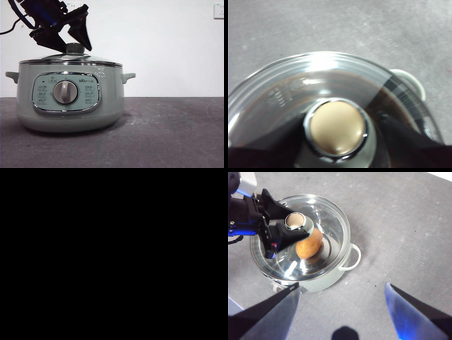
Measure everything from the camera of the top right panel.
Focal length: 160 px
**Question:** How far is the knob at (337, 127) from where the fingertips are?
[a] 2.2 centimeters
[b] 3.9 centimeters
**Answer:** a

